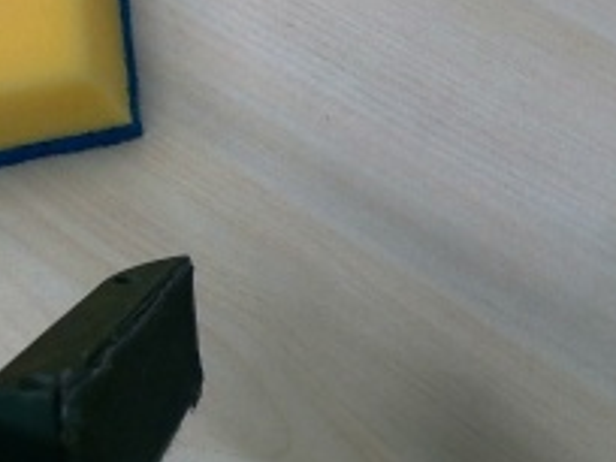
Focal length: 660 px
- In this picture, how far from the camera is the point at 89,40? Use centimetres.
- I'd estimate 14.4 centimetres.
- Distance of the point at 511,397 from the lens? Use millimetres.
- About 145 millimetres from the camera.
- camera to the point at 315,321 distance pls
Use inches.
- Around 6.1 inches.
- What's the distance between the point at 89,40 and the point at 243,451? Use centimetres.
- Close to 9.4 centimetres.
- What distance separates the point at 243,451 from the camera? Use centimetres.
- About 14.9 centimetres.
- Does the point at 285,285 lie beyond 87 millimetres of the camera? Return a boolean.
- True
